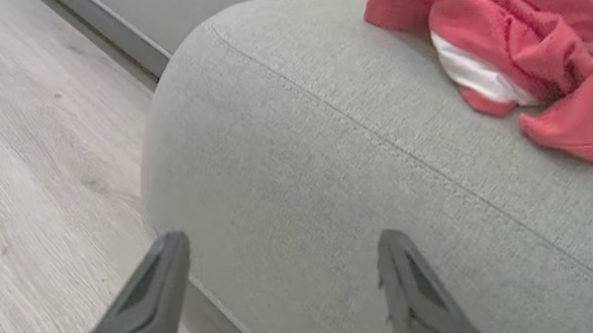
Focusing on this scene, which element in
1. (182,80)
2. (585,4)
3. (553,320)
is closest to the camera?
(553,320)

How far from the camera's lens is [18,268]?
0.55 metres

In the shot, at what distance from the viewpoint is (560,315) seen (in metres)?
0.25

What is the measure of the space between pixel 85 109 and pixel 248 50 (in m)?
0.55

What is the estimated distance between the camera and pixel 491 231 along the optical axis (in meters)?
0.27

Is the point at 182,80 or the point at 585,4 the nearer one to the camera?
the point at 585,4

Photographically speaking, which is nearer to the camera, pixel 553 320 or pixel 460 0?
pixel 553 320

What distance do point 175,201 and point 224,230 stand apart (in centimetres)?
6.4

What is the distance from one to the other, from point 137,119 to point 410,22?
0.58 metres

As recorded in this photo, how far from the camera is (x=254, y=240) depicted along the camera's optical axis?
0.38 m

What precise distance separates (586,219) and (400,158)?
10.9cm

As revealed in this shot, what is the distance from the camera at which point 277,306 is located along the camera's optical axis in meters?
0.38

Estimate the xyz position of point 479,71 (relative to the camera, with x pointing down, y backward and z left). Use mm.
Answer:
(-61, -314, -117)

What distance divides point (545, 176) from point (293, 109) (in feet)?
0.54

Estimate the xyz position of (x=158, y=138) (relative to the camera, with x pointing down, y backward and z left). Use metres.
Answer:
(-0.025, -0.436, 0.124)

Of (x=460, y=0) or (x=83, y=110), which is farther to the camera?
(x=83, y=110)

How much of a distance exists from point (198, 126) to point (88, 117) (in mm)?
494

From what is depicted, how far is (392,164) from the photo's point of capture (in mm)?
302

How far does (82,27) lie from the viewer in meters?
1.05

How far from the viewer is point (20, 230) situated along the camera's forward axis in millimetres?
592

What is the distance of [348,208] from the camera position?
313 mm

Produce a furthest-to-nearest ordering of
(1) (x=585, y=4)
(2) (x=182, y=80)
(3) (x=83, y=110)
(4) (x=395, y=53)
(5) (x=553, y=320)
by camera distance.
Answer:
(3) (x=83, y=110)
(2) (x=182, y=80)
(4) (x=395, y=53)
(1) (x=585, y=4)
(5) (x=553, y=320)

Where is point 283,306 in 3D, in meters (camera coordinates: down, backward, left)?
(0.109, -0.372, 0.011)
